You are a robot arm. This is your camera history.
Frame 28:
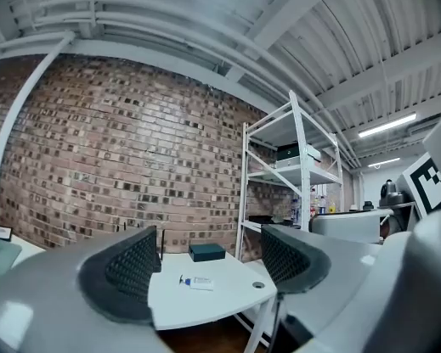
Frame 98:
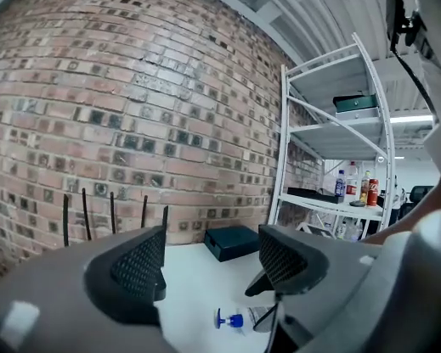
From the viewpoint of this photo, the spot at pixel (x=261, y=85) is 27.2 inches away.
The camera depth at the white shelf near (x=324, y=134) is 25.7 inches.
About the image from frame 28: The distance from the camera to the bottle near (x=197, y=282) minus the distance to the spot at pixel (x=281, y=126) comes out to -20.7 inches.
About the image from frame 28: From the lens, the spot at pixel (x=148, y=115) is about 33.6 inches away.
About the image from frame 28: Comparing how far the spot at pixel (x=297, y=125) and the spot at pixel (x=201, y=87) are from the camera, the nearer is the spot at pixel (x=297, y=125).
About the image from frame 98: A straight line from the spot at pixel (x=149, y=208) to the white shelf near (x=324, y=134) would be 39.7 inches long.
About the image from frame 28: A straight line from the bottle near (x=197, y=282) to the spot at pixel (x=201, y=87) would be 61.4 inches long.
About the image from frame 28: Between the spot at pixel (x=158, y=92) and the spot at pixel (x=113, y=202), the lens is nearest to the spot at pixel (x=113, y=202).
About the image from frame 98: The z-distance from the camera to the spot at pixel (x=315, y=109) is 22.5 inches.
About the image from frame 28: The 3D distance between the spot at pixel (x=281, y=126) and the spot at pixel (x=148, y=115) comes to 44.7 inches.
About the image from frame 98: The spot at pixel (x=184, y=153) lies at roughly 18.9 inches from the camera.
